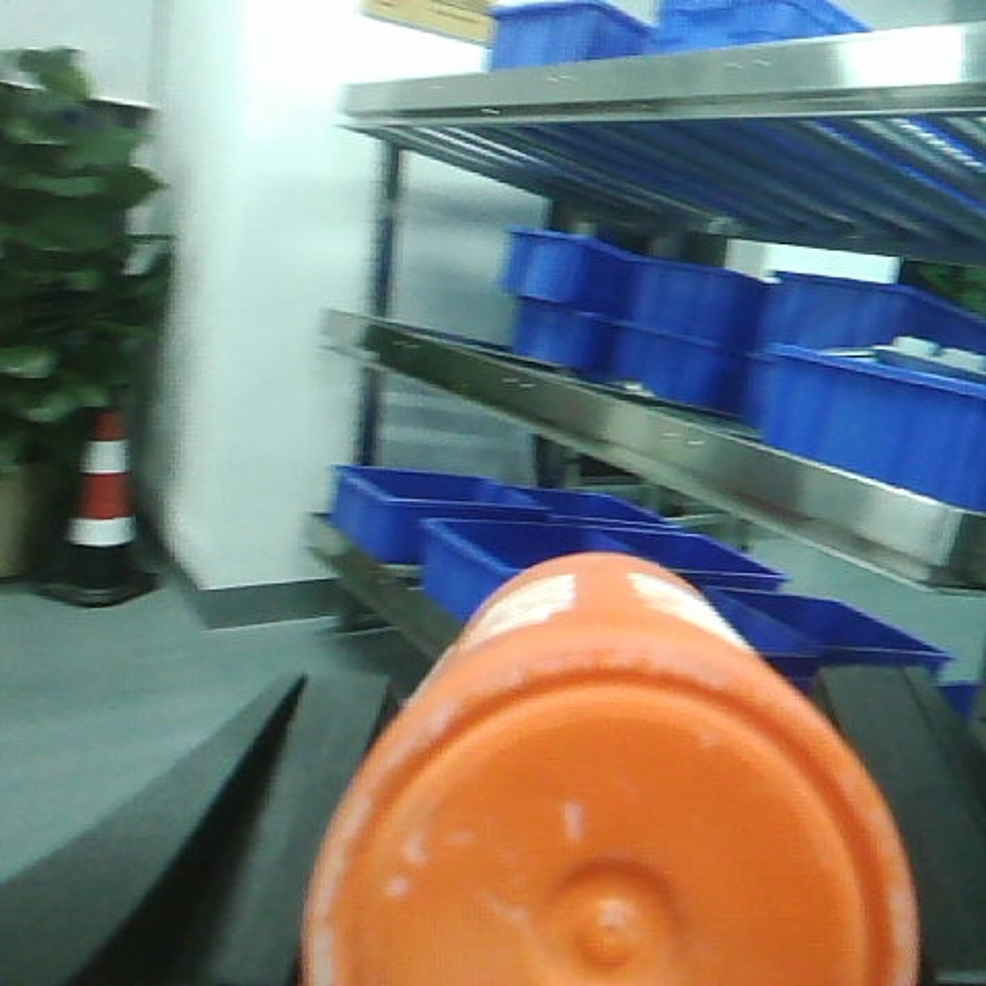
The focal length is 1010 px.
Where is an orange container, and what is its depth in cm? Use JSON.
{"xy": [611, 843], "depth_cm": 7.8}
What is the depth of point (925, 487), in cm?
122.3
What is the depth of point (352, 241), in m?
2.65
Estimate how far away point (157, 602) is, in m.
2.68
